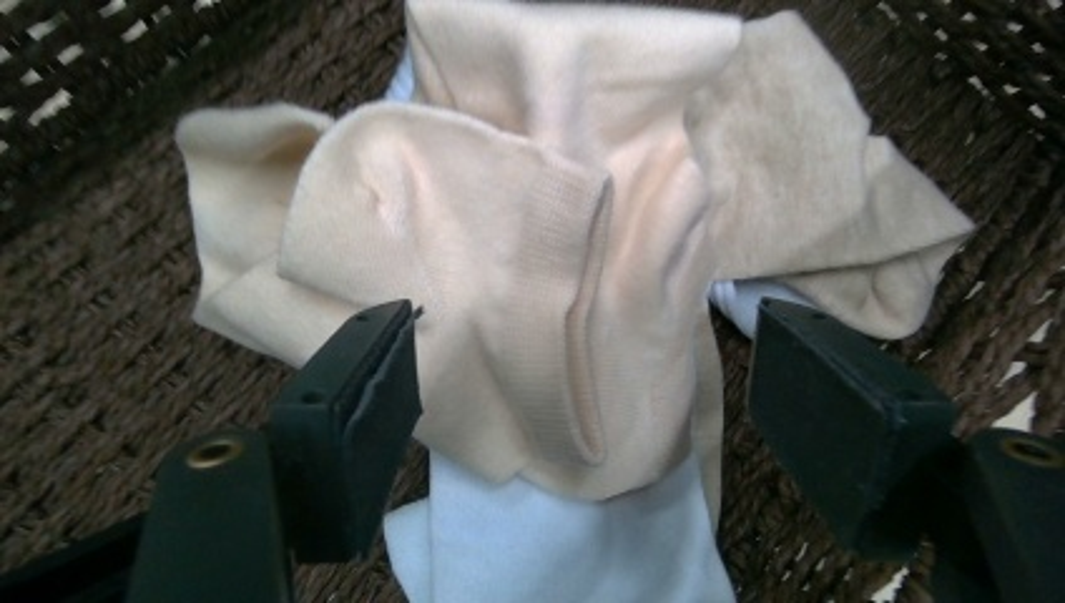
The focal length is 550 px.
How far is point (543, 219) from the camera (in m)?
0.131
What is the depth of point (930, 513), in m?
0.067
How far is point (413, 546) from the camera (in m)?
0.150
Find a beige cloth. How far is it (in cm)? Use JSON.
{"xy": [631, 157], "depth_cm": 14.1}
